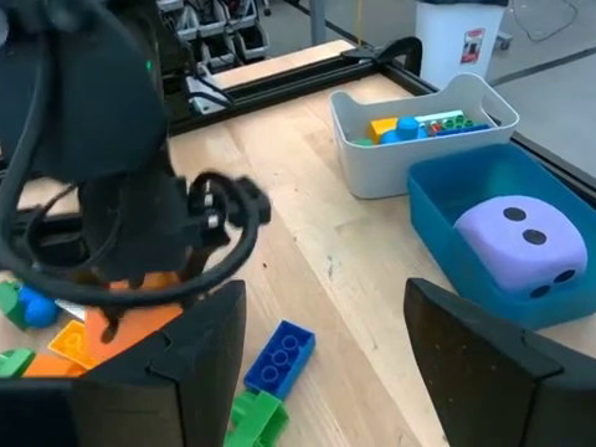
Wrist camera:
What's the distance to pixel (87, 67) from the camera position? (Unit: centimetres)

13.9cm

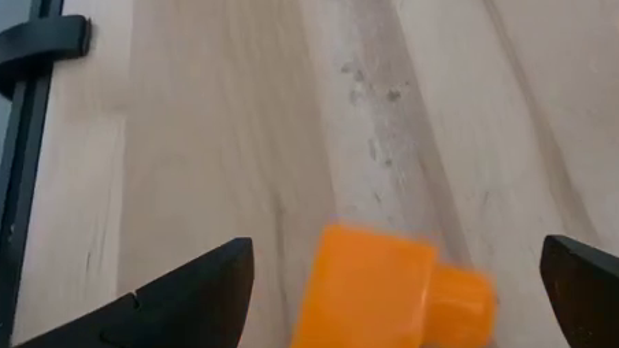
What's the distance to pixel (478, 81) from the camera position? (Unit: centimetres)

19.1cm

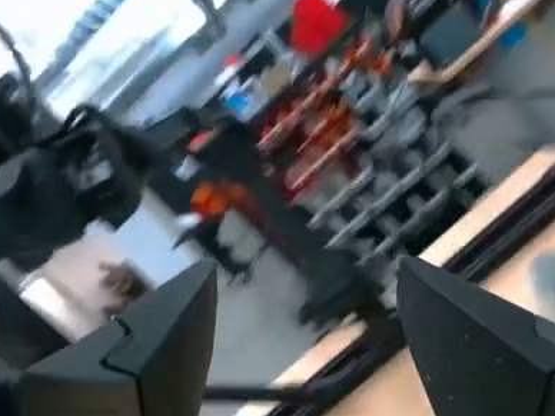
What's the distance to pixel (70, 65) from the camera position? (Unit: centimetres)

423.0cm

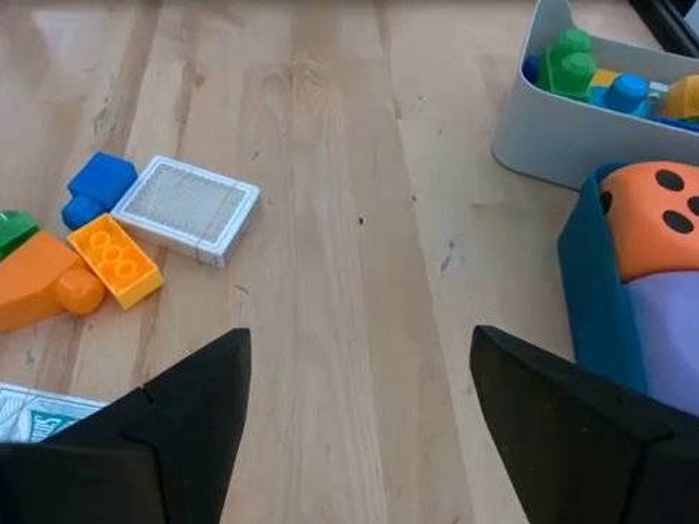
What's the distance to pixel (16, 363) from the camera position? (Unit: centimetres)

27.5cm

